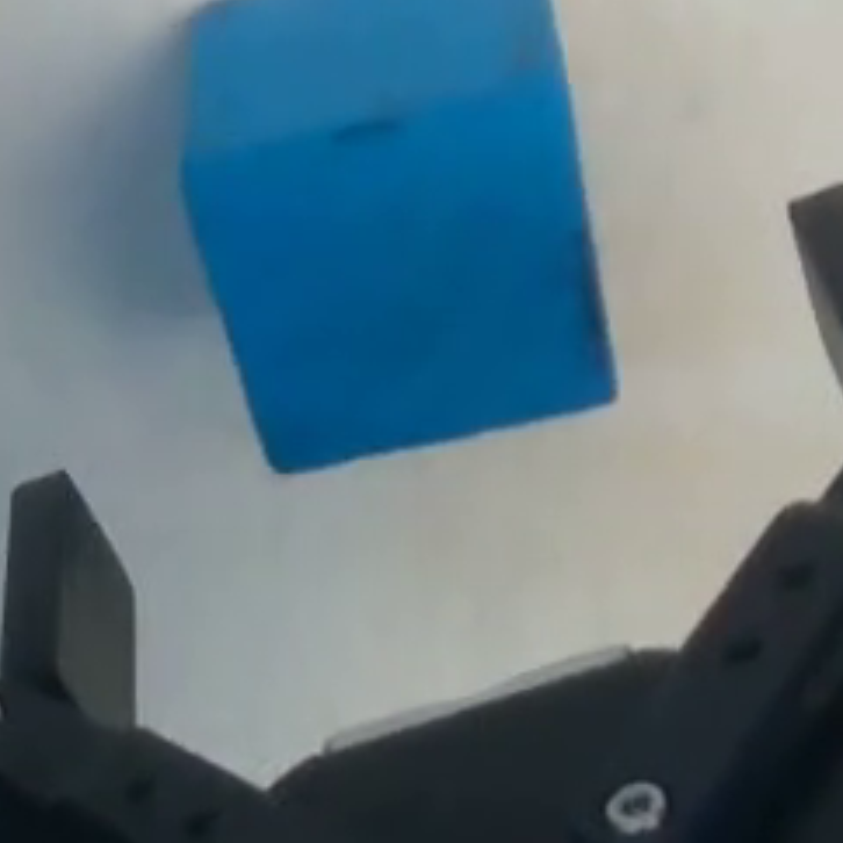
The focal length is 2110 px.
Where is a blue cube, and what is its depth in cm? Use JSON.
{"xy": [381, 155], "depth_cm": 26.3}
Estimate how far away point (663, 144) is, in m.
0.316
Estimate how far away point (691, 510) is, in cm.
35.7
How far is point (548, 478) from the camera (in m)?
0.354
